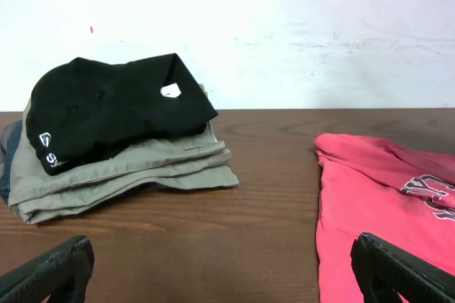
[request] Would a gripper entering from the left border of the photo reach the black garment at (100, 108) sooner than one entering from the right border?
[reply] yes
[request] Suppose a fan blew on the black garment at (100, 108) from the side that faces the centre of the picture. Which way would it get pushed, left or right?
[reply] left
